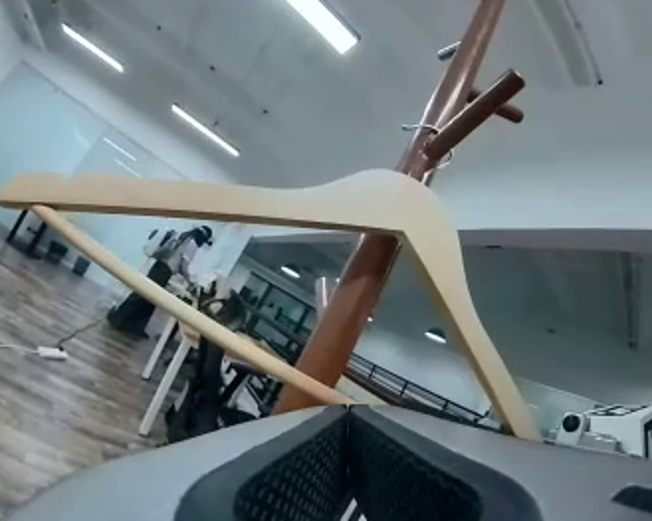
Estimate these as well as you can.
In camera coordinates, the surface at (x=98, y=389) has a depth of 1.69 m.
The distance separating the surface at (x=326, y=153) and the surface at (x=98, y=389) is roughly 4.17 m.
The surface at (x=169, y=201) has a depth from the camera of 0.16 m.
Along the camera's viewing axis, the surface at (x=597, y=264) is 2.93 m out.
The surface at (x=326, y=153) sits 4.58 m from the camera.
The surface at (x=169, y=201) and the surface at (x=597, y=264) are 4.43 m apart.
